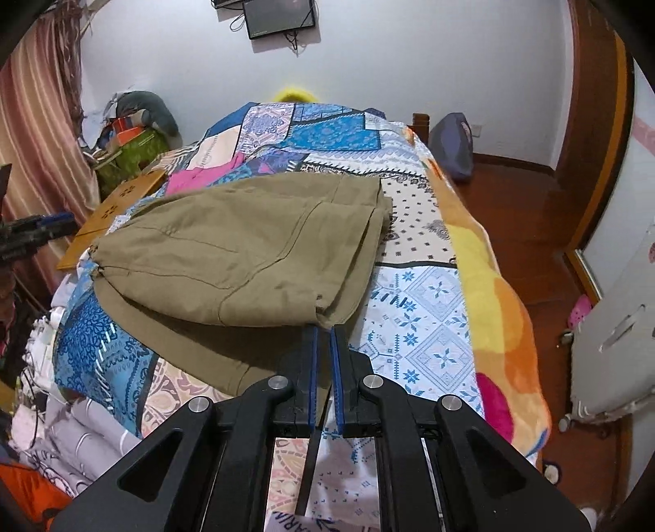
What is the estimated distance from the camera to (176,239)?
0.758 ft

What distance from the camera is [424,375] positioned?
18.2 cm

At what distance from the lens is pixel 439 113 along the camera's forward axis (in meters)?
1.28

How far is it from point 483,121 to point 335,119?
4.541 ft

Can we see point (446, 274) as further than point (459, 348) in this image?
Yes

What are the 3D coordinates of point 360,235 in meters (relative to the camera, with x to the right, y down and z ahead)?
(0.042, -0.038, 0.258)

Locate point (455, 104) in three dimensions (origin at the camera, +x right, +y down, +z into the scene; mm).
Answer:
(885, -1090, 1207)

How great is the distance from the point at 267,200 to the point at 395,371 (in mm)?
231

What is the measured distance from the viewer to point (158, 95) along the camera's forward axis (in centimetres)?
120.4

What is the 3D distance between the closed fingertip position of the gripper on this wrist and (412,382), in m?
0.10

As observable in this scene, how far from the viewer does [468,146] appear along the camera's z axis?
3.982 ft

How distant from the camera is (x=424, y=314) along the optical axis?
0.742 ft

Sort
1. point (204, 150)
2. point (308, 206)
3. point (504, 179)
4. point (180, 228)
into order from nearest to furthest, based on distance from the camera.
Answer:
point (180, 228) → point (308, 206) → point (204, 150) → point (504, 179)

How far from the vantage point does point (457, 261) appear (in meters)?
0.26

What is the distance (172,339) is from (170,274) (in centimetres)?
5.5

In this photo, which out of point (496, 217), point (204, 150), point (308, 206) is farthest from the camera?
point (496, 217)

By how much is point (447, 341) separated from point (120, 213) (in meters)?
0.95

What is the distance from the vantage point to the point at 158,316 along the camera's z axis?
0.18 meters

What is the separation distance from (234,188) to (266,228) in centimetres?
12.1

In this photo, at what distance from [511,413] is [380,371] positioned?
0.475 ft

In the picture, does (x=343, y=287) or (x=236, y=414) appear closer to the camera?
(x=236, y=414)

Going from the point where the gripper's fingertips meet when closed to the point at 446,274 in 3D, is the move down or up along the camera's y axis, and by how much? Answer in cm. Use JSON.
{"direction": "up", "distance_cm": 3.4}

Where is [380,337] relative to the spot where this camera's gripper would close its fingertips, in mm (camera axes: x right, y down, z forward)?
(52, 20, 81)

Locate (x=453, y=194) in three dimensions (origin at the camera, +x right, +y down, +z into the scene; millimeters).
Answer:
(251, -145, 416)

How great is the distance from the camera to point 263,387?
72 millimetres

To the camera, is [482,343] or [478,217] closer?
[482,343]

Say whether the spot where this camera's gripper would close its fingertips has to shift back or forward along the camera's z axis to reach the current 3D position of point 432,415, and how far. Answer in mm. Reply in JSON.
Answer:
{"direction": "back", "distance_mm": 66}
